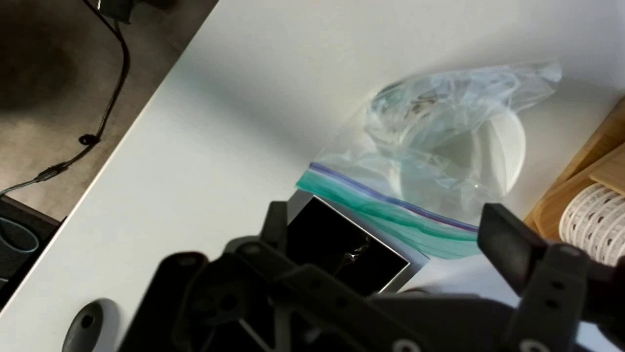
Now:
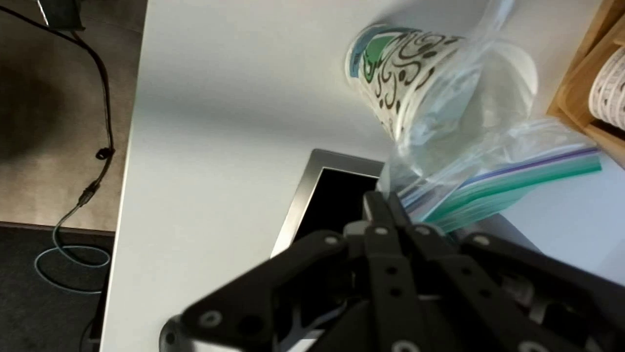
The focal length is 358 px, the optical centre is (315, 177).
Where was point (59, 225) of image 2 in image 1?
[4, 192]
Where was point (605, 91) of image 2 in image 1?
[575, 217]
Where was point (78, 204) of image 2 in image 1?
[35, 179]
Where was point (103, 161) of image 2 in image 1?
[84, 146]
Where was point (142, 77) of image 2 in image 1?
[192, 45]
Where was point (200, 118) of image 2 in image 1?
[225, 102]
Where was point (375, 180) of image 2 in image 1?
[354, 228]
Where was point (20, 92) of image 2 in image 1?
[39, 54]
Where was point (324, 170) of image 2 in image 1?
[313, 198]
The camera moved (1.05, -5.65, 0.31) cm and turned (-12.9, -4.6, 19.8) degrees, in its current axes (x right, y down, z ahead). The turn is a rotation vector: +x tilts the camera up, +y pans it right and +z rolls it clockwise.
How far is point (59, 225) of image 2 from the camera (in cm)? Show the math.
In image 1: (4, 192)
Lens distortion: small
Without the rotation = (4, 192) rotated by (12.9, 4.6, -19.8) degrees = (63, 207)
Shift in y = 207 - 225 = -18 px
Pixels from centre = 207 - 177 = 30 px
Depth = (focal length × move down - pixels from centre × move ahead) / shift = (358 × (-5.65) - 30 × 0.31) / (-18) = (-2022.7 - 9.3) / (-18) = -2032 / (-18) = 112.9 cm
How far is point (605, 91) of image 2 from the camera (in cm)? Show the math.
In image 1: (575, 217)
Lens distortion: small
Without the rotation = (575, 217) rotated by (12.9, 4.6, -19.8) degrees = (614, 33)
Shift in y = 33 - 91 = -58 px
Pixels from centre = 33 - 177 = -144 px
Depth = (focal length × move down - pixels from centre × move ahead) / shift = (358 × (-5.65) - (-144) × 0.31) / (-58) = (-2022.7 - (-44.64)) / (-58) = -1978.06 / (-58) = 34.1 cm
